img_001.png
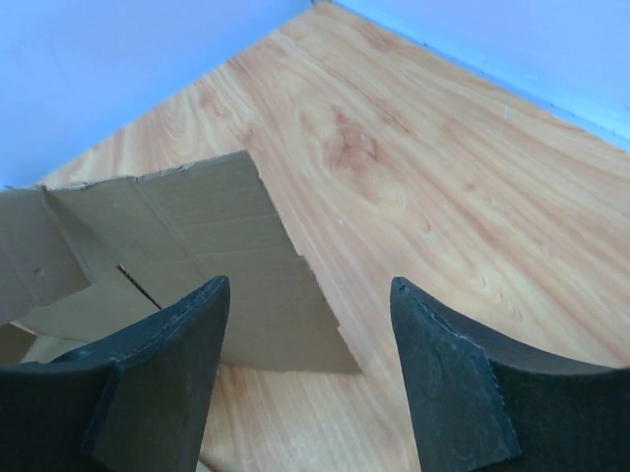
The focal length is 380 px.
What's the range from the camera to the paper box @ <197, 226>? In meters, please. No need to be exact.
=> 0.18
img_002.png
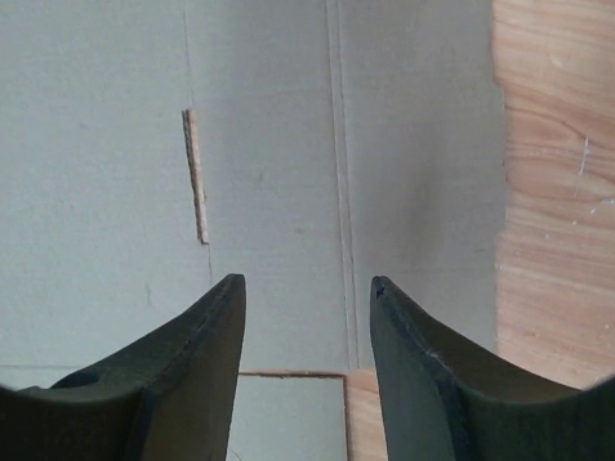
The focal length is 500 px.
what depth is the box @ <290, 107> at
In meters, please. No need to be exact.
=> 0.21
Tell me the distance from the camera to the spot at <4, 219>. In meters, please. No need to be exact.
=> 0.24
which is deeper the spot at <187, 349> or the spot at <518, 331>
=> spot at <518, 331>
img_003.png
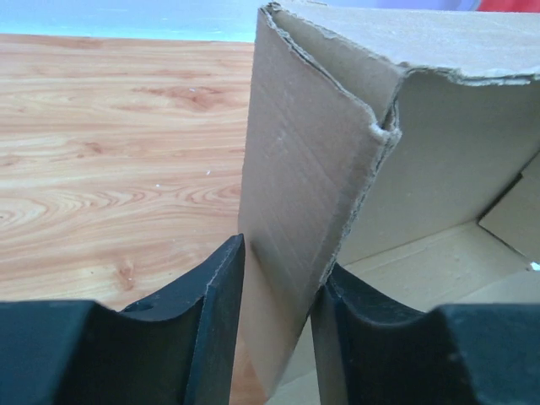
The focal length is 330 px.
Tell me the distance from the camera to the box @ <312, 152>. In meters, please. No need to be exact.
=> 0.09
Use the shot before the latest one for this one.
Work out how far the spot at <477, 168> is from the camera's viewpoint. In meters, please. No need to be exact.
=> 0.20
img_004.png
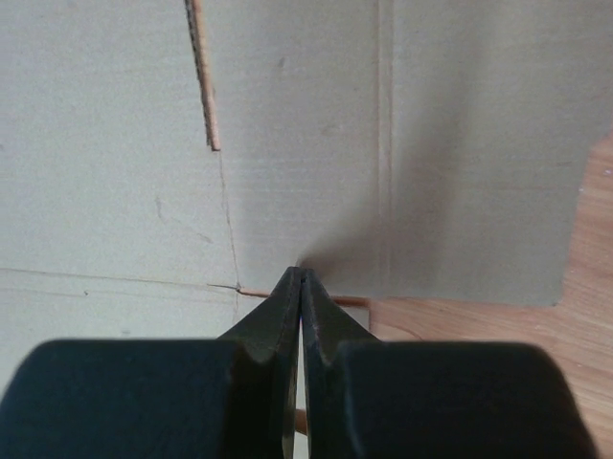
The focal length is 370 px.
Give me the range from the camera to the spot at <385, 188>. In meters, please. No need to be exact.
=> 0.13
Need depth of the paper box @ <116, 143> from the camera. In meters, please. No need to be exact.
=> 0.16
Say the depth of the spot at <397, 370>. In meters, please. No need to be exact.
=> 0.03
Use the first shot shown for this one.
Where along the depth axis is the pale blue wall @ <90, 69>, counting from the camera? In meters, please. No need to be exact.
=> 0.68
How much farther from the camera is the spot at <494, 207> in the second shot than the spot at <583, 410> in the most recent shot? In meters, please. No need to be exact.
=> 0.06
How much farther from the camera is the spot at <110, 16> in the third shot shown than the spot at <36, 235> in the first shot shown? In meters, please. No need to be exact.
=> 0.34
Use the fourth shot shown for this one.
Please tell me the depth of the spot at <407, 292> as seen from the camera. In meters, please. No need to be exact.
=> 0.15
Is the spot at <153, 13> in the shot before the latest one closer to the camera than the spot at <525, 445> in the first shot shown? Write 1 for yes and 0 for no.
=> 0
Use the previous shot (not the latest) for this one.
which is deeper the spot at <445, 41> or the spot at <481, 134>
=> spot at <481, 134>
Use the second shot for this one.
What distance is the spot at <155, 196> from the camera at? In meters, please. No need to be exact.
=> 0.23
